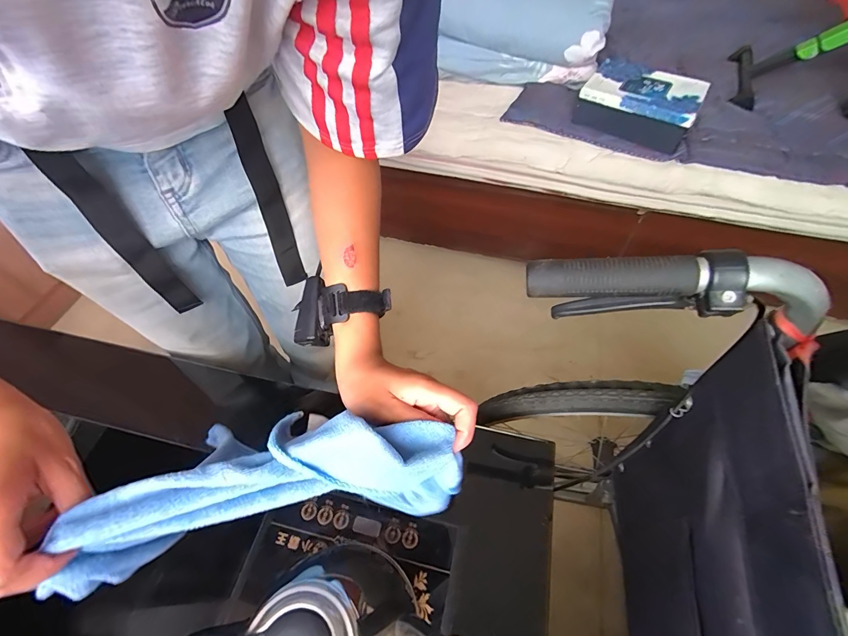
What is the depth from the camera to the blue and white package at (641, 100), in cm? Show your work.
Opposite edges: (584, 84), (694, 123)
Physical size across the line of sight: about 29.6 cm
Size in pixels = sqrt((694 - 584)^2 + (123 - 84)^2) = 117 px
Focal length: about 370 px
Distance from the camera = focal length * physical size / size in pixels = 370 * 29.6 / 117 = 93.6 cm
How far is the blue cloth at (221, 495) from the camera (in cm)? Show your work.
Opposite edges: (42, 539), (453, 439)
Physical size across the line of sight: about 32.0 cm
Size in pixels = sqrt((453 - 42)^2 + (539 - 439)^2) = 423 px
Distance from the camera = focal length * physical size / size in pixels = 370 * 32.0 / 423 = 28.0 cm
